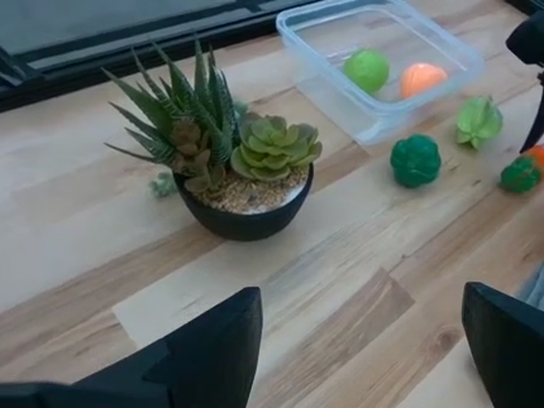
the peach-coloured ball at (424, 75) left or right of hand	Right.
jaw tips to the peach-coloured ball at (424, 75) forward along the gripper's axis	36.3 centimetres.
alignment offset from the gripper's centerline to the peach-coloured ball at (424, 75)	9.5 centimetres to the right, 6.4 centimetres up.
